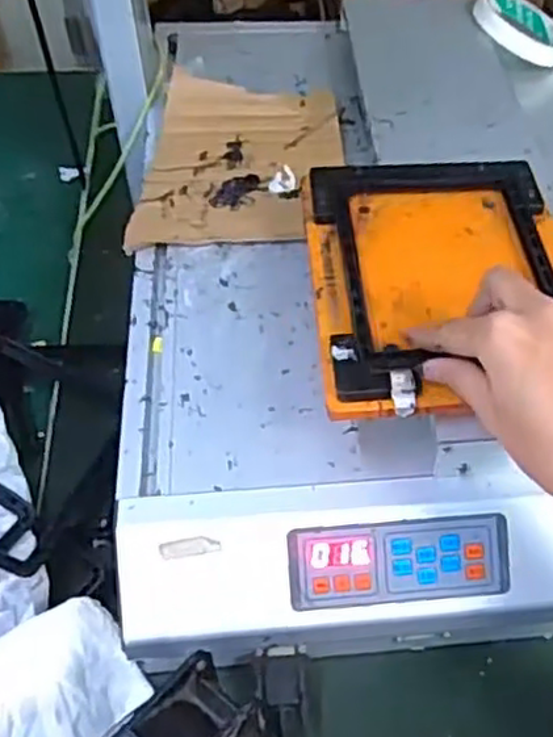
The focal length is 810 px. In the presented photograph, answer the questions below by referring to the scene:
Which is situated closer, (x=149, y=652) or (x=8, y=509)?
(x=149, y=652)

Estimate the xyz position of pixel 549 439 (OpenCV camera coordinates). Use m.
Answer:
(0.112, 0.029, 0.321)

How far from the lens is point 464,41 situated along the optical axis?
68.1cm

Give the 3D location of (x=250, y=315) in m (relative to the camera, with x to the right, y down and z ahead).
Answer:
(-0.015, -0.032, 0.523)

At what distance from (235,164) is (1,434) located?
255mm

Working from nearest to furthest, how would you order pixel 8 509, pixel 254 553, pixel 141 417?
pixel 254 553
pixel 141 417
pixel 8 509

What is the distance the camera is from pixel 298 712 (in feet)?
1.472

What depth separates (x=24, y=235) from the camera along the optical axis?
2.573ft

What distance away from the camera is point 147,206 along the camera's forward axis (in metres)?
0.587

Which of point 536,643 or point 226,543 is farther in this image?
point 536,643

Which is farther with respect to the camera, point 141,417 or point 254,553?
point 141,417

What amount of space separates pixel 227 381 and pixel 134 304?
0.092 meters

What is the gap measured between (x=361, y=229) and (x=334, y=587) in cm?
21.8

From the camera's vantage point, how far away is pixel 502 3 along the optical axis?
29.21 inches

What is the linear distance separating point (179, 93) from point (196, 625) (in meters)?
0.417

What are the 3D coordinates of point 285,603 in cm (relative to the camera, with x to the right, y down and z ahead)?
(0.6, 12.4, 42.2)

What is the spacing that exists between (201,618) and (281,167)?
0.334m

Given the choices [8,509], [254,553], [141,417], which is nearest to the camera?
[254,553]

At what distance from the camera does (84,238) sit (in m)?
0.745

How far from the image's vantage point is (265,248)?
561 millimetres

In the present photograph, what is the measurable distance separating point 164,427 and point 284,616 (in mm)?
125

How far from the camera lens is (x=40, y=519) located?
0.545 metres

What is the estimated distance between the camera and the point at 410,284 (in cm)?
46.7
